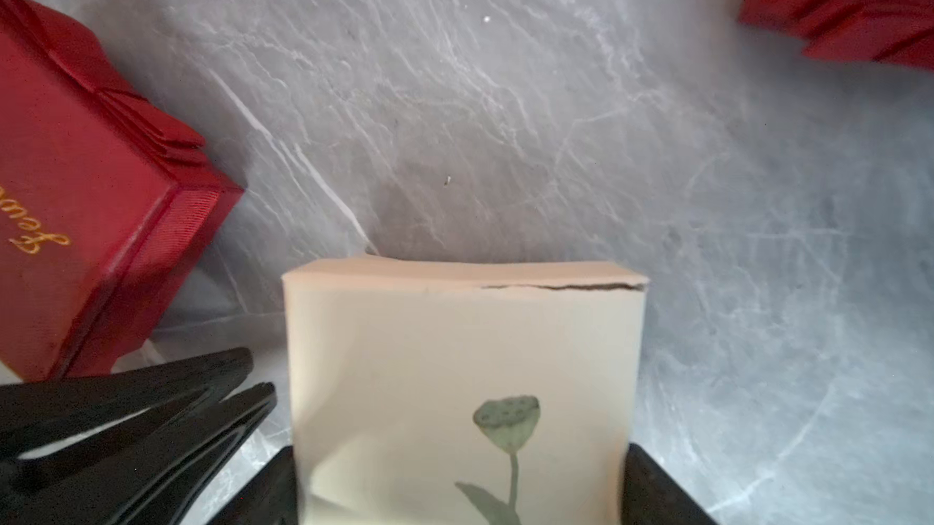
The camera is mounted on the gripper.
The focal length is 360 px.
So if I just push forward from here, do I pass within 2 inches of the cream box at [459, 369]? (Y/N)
Y
